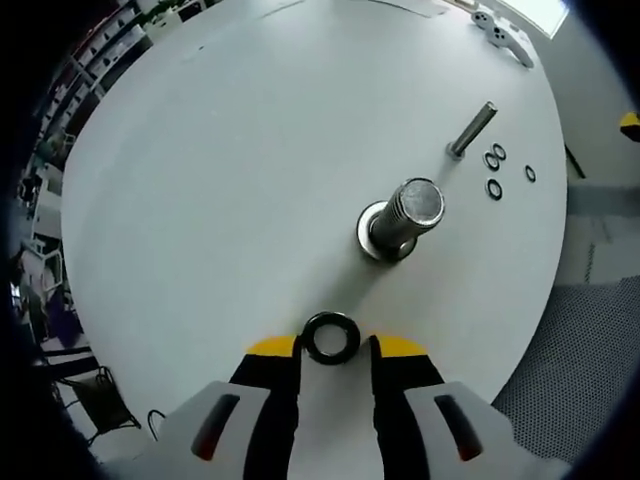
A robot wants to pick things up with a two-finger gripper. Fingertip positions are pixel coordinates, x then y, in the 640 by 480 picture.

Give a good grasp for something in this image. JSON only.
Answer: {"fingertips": [[333, 248], [450, 199]]}

